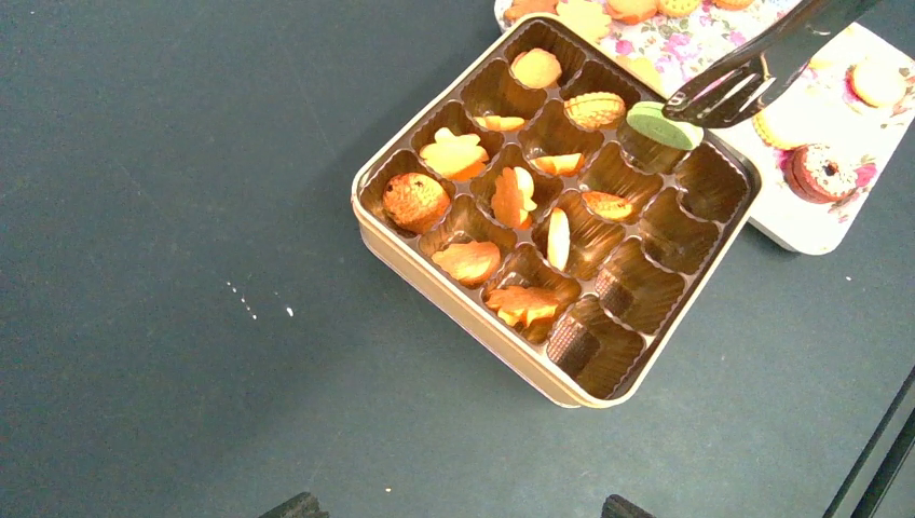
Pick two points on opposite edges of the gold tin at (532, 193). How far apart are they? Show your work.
Physical size ≈ 17.8 cm
Opposite edges: (422, 111), (687, 308)
Apparent size = √((687 − 422)² + (308 − 111)²) = 330 px
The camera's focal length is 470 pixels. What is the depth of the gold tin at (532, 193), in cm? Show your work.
Distance = focal length × physical size / apparent size = 470 × 17.8 / 330 = 25.4 cm
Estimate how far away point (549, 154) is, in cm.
29.9
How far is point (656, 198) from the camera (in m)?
0.274
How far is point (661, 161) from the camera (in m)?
0.287
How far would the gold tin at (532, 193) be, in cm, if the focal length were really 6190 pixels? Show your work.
Distance = focal length × physical size / apparent size = 6190 × 17.8 / 330 = 333.9 cm
